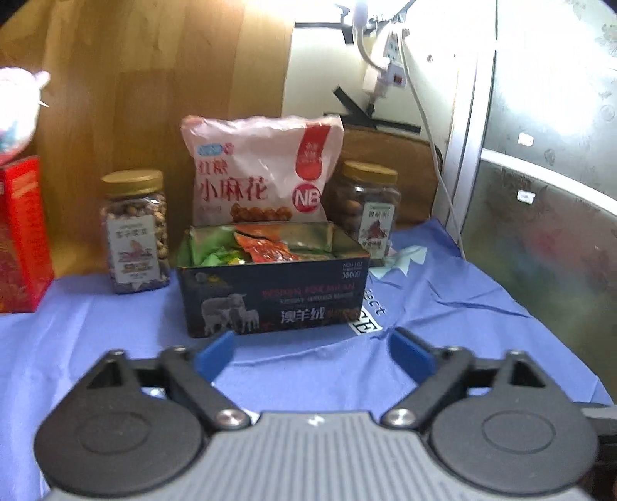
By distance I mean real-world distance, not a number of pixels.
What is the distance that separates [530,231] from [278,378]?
20.33 inches

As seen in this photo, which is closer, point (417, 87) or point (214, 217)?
point (214, 217)

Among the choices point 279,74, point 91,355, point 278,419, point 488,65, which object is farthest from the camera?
point 488,65

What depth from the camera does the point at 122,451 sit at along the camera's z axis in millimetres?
39

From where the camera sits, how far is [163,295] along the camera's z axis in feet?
1.080

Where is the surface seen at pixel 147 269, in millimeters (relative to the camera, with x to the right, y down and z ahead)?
(-217, 7, 322)

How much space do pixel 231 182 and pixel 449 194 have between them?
0.485 meters

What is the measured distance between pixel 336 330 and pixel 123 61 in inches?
18.08

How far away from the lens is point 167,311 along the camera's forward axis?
30.0 cm

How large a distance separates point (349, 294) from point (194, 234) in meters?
0.204

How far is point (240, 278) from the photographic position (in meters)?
0.259

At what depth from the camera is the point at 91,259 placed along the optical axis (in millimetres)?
345

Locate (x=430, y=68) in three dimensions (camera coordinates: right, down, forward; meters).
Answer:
(0.241, -0.413, 0.464)

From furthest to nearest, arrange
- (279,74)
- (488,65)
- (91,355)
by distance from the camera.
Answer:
(488,65)
(279,74)
(91,355)

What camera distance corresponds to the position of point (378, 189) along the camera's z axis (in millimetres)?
411

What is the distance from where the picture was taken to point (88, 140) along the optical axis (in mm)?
280

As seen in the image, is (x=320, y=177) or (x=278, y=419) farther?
(x=320, y=177)

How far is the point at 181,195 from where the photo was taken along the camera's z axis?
38.0cm

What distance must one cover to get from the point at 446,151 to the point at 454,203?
125 mm

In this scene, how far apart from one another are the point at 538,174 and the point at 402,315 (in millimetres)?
397

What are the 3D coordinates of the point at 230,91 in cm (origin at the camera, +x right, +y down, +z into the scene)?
(-12.4, -24.9, 34.5)

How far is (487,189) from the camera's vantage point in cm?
51.5

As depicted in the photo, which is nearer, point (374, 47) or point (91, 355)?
point (91, 355)
